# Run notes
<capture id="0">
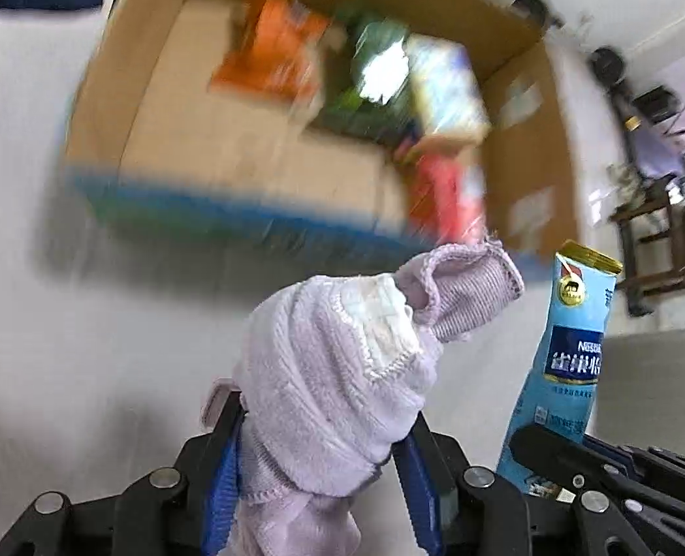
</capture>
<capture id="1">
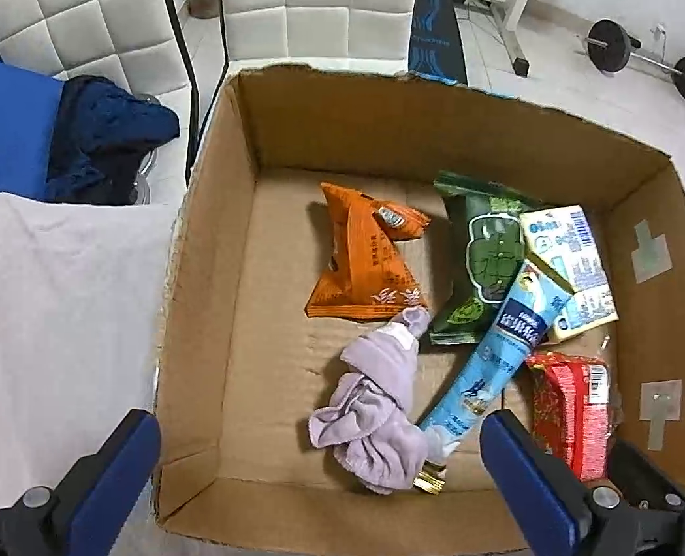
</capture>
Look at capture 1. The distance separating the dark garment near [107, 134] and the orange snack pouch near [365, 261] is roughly 64 cm.
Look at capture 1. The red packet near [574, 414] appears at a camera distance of 24 cm.
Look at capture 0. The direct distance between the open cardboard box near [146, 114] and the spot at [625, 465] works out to 34 cm.
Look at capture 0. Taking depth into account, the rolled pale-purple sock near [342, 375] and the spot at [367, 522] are 24 cm apart.
